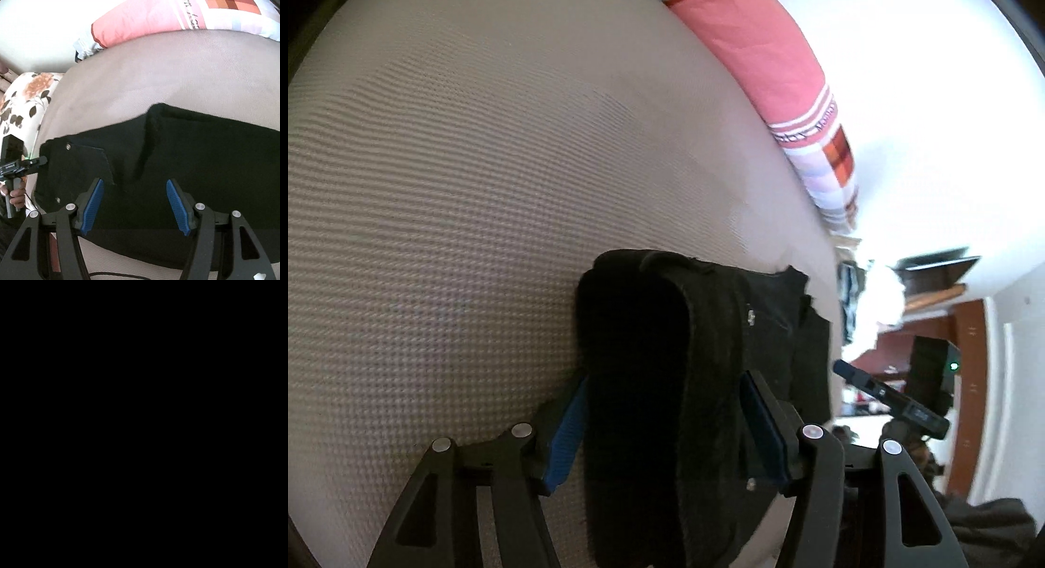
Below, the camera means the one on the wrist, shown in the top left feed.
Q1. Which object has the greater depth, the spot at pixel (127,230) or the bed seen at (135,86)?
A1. bed seen at (135,86)

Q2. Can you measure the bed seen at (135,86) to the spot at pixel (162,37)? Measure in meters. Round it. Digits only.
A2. 0.21

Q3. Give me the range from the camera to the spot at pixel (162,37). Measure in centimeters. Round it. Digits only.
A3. 30

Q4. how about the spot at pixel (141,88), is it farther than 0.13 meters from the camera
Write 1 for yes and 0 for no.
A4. 1

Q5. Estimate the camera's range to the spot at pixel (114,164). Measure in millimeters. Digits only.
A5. 195

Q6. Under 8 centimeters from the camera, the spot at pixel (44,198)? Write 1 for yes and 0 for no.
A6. 0

